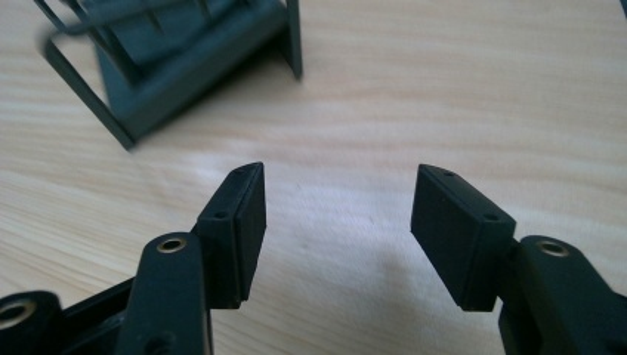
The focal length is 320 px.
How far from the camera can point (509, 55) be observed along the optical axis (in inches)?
6.79

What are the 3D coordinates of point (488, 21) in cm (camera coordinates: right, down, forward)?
(10.3, -9.2, 18.8)

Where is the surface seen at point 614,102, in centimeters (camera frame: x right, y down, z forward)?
(14.4, -3.5, 15.2)

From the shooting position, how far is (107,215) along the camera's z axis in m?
0.132

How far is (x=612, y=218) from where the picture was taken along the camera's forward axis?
123 millimetres

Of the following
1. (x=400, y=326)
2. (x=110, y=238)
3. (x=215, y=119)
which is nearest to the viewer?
(x=400, y=326)

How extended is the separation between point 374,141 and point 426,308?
0.237ft

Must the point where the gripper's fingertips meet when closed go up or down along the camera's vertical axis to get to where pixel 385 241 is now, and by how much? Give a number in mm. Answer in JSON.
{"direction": "down", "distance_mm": 18}

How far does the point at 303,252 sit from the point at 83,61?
173mm

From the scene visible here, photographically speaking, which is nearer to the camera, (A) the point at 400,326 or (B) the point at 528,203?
(A) the point at 400,326

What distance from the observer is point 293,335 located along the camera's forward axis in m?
0.107

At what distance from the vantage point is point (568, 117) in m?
0.149

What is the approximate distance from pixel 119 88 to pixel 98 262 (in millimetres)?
80

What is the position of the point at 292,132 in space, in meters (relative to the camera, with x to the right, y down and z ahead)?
(-0.010, -0.021, 0.151)

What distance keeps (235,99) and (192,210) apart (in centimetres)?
6.3

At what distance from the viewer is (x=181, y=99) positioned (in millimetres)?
149

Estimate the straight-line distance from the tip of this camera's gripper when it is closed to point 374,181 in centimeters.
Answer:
2.9

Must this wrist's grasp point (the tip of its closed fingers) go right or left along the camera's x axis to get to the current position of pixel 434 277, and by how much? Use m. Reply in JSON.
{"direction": "right", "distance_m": 0.034}

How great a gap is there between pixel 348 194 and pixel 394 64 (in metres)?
0.083

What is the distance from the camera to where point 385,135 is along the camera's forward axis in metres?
0.148

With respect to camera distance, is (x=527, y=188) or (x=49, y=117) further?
(x=49, y=117)

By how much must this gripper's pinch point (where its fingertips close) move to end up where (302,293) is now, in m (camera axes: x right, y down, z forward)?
(-0.013, 0.035, 0.001)

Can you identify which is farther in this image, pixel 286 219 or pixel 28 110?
pixel 28 110

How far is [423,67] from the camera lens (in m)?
0.170

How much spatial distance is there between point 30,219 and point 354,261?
134 mm

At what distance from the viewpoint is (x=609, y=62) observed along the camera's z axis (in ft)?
0.546

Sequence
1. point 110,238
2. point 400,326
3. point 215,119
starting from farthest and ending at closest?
1. point 215,119
2. point 110,238
3. point 400,326
